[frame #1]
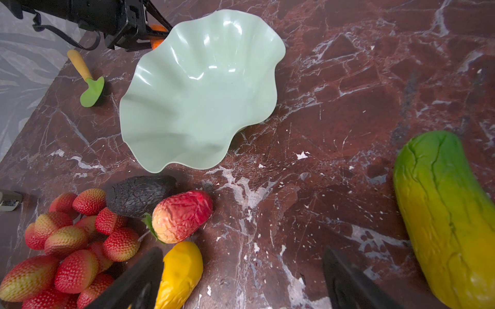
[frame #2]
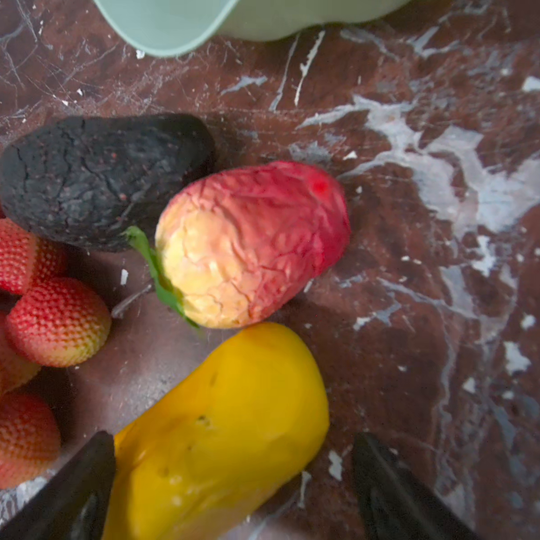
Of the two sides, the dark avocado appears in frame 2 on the left.
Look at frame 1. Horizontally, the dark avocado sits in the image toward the left.
